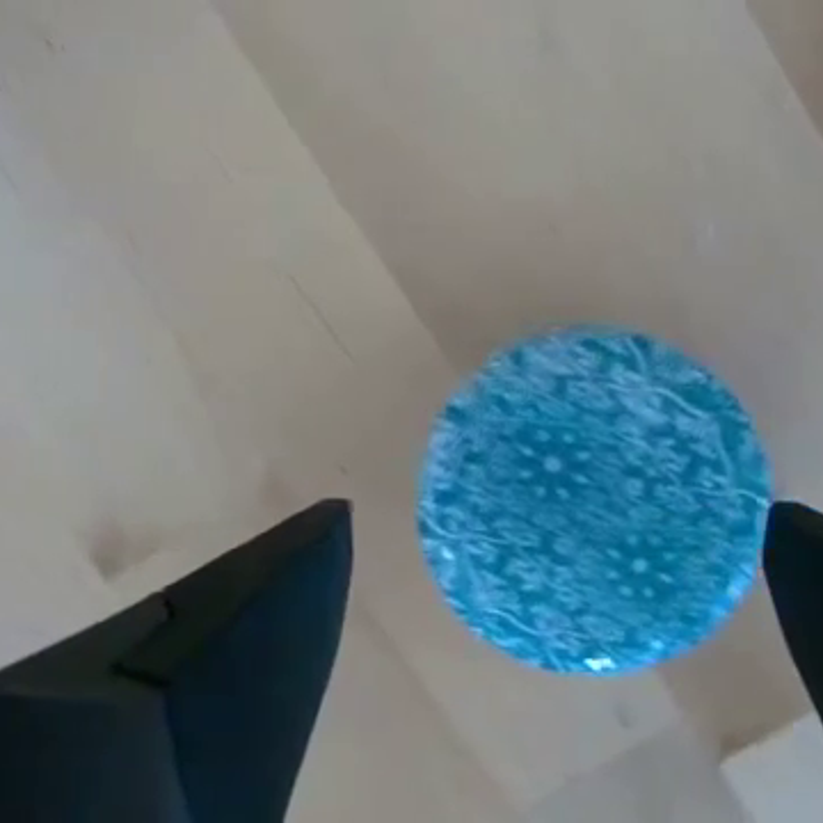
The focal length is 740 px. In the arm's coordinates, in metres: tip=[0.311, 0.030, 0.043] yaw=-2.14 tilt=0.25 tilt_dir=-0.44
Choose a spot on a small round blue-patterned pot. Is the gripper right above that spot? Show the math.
Small round blue-patterned pot: pixel (593, 504)
Where the gripper would land: (563, 507)
Offset right in the image ≈ 0.004 m
Offset up in the image ≈ 0.000 m
Image right, in the arm's axes = (cos(yaw), sin(yaw)) = (cos(-2.14), sin(-2.14)) = (-0.539, -0.842)
Image up, in the arm's axes = (-sin(yaw), cos(yaw)) = (0.842, -0.539)
Move = offset right × image right + offset up × image up = 0.004 × (-0.539, -0.842) + 0.000 × (0.842, -0.539) = (-0.002, -0.003) m
Target = tip + move = (0.311, 0.030) + (-0.002, -0.003) = (0.309, 0.027) m
Length of the move = √((-0.002)² + (-0.003)²) = 0.004 m
Lined up (within 0.02 m)? 0.004 < 0.02, so yes
